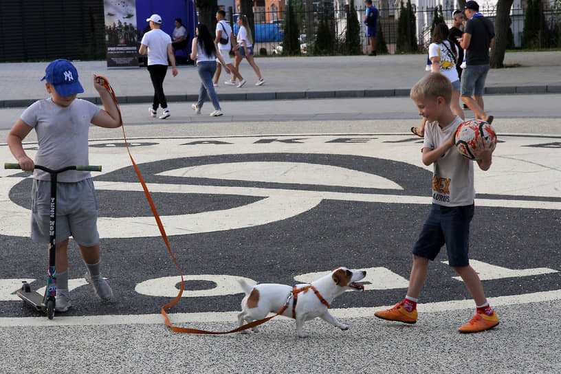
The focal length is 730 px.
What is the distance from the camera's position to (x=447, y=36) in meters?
11.0

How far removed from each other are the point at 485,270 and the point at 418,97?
1.74 meters

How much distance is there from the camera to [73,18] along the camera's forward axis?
33875mm

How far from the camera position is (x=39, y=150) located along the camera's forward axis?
4477mm

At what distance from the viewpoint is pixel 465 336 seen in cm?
393

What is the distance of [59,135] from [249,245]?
6.73 feet

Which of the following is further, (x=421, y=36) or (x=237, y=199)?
(x=421, y=36)

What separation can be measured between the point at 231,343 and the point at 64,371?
2.85 feet

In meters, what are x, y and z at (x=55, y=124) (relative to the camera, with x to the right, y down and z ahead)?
(-1.37, -0.38, 4.41)

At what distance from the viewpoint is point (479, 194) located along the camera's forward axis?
7559mm

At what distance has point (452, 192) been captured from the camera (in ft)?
13.1

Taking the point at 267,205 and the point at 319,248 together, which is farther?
the point at 267,205

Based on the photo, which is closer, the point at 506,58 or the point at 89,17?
the point at 506,58

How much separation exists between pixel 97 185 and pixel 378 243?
3.86 meters

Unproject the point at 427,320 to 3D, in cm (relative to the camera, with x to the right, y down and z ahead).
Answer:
(86, 77, 422)

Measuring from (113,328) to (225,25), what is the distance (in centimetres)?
1503

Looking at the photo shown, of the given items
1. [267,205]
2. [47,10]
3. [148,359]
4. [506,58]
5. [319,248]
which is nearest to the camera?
[148,359]

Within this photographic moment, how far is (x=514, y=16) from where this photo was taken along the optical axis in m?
34.8

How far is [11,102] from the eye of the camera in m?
17.7

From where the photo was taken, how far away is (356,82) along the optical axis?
2039 centimetres

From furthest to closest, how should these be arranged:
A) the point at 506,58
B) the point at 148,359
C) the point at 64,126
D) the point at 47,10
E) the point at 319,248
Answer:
the point at 47,10 → the point at 506,58 → the point at 319,248 → the point at 64,126 → the point at 148,359

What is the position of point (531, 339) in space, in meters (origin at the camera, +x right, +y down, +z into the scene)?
(1.33, 0.81, 3.86)

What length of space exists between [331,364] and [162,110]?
470 inches
